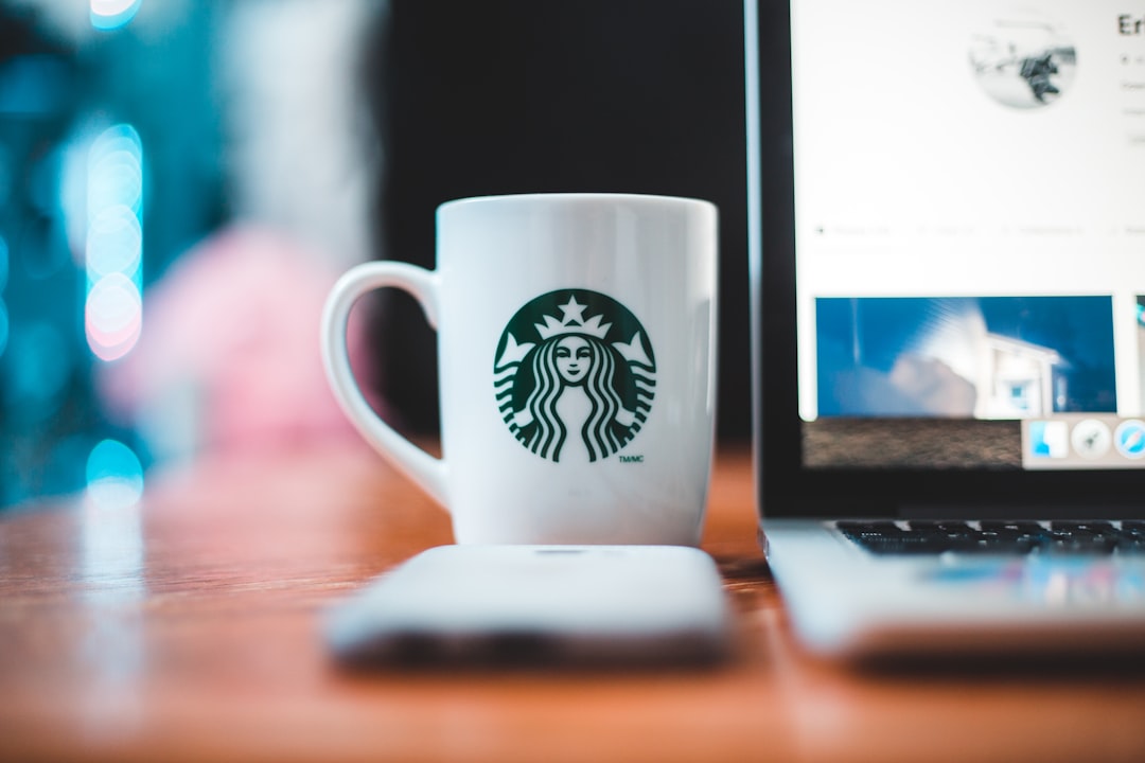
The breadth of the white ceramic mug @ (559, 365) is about 9.3 cm.
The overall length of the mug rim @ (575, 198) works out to 7.3 cm.
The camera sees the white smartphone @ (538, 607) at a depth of 23.7 cm.
